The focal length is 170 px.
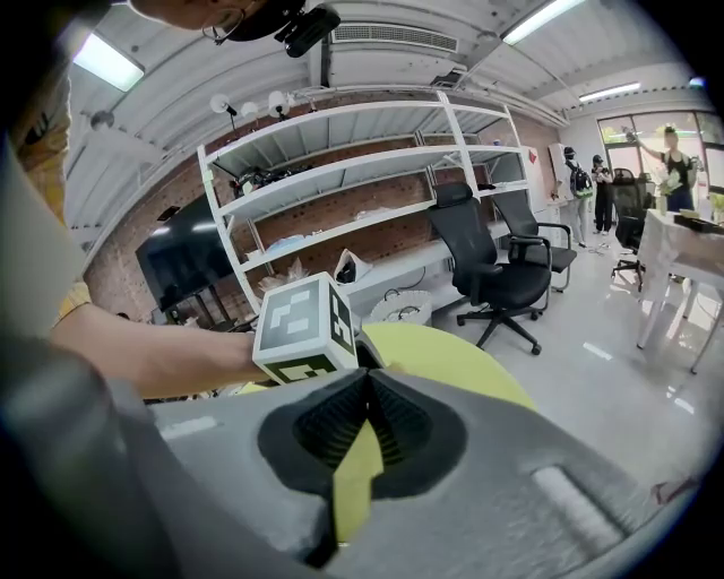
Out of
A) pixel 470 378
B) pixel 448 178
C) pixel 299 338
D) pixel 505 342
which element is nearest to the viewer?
pixel 299 338

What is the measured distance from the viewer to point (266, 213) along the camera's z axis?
1.52 metres

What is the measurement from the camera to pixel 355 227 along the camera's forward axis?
1.18 meters

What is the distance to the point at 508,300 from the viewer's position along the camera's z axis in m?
0.77

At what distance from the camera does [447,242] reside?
110.8 centimetres

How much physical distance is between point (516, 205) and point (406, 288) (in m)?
1.44

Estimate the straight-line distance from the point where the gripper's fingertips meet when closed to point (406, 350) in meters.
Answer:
0.28

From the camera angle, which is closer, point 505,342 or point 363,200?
point 505,342

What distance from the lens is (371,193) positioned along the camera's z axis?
5.742 ft

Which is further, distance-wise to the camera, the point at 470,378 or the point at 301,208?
the point at 301,208

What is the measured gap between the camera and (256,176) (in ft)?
3.29

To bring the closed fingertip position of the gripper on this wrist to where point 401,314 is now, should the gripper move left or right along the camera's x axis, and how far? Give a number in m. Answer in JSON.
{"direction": "right", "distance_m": 0.233}

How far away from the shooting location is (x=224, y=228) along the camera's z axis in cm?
97.4

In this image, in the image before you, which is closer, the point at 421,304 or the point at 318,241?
the point at 318,241

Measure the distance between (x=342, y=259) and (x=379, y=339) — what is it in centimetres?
102.3

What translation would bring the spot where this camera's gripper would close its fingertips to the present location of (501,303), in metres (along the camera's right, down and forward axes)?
(0.772, 0.048, 0.707)

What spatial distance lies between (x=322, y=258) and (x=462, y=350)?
5.606 feet

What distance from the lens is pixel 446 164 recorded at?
1.75 metres

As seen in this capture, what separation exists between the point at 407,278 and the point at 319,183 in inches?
54.36

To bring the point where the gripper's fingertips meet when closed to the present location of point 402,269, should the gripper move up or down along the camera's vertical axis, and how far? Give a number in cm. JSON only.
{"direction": "up", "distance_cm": 17.9}

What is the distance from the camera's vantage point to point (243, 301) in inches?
70.16

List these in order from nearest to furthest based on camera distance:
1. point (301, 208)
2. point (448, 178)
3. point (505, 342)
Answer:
point (505, 342), point (301, 208), point (448, 178)

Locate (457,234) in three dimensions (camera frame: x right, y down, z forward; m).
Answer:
(0.663, -0.368, 1.124)

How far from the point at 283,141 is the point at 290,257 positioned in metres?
1.10

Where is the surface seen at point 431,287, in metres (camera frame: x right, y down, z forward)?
(0.731, 0.023, 1.828)

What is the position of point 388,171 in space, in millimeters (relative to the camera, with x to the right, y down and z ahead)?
(227, -1125, 1497)

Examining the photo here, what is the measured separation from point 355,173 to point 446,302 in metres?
1.40
